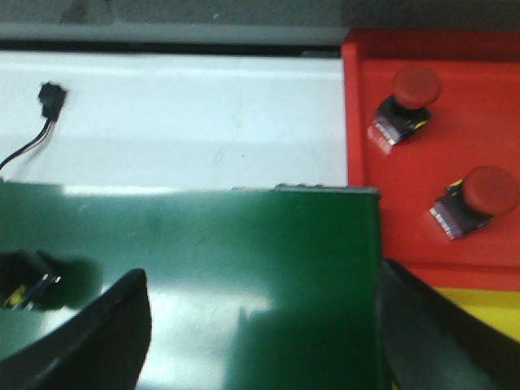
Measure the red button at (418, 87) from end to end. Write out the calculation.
Real size ≈ 3.6 cm
Edges: (394, 87), (441, 87)
Size in the image = 441 − 394 = 47 px
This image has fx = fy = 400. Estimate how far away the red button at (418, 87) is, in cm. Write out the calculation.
Depth = focal length × real size / size in the image = 400 × 3.6 / 47 = 30.6 cm
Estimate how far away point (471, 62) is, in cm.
40.3
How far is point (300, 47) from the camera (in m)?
0.419
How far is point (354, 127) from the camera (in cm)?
35.4
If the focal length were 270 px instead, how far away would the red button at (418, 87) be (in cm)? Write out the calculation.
Depth = focal length × real size / size in the image = 270 × 3.6 / 47 = 20.7 cm
